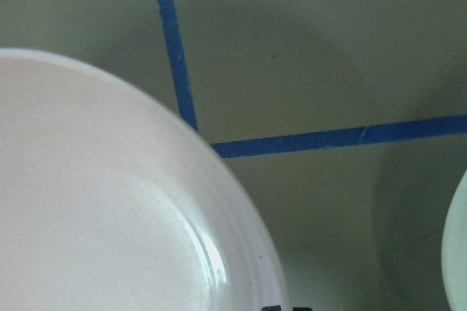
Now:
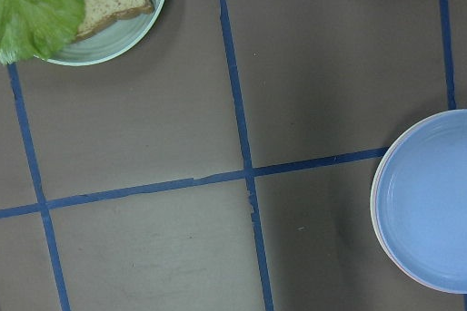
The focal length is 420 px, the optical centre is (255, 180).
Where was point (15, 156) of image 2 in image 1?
out of view
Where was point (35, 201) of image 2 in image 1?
out of view
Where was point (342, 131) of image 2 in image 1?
[354, 76]
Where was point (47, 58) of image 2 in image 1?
out of view
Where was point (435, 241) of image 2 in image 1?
out of view
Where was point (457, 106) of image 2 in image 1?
out of view
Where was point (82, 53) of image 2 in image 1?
out of view
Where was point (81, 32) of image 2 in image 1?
out of view
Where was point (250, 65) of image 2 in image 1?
out of view
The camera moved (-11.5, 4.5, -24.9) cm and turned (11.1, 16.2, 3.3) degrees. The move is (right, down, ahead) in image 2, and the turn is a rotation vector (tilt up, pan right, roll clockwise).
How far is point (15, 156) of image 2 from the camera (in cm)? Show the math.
Same point in image 1: out of view, so can't triangulate
Depth by eye ~ 48.3 cm
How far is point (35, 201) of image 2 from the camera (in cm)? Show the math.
Same point in image 1: out of view, so can't triangulate
Depth by eye ~ 49.0 cm
